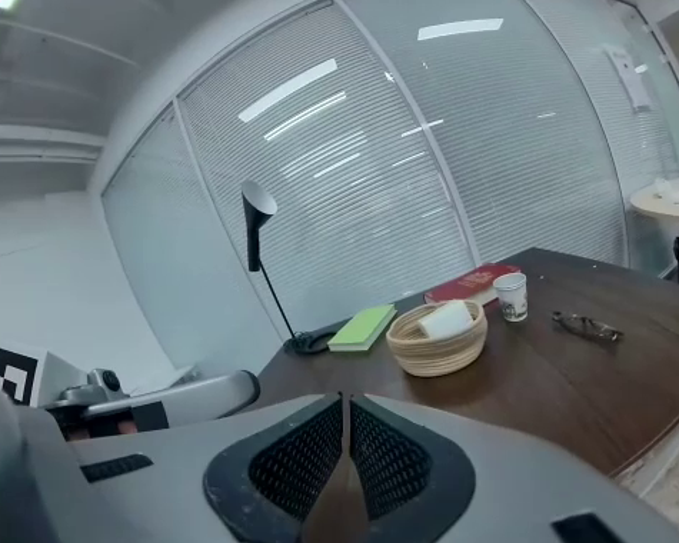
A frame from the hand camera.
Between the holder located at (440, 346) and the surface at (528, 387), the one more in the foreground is the surface at (528, 387).
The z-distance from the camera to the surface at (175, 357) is 136 cm.
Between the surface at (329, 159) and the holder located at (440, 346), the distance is 88 cm.
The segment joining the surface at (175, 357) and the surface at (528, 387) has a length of 198 cm.
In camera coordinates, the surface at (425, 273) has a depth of 93 cm.
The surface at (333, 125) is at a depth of 88 cm.
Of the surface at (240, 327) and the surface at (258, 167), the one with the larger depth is the surface at (240, 327).
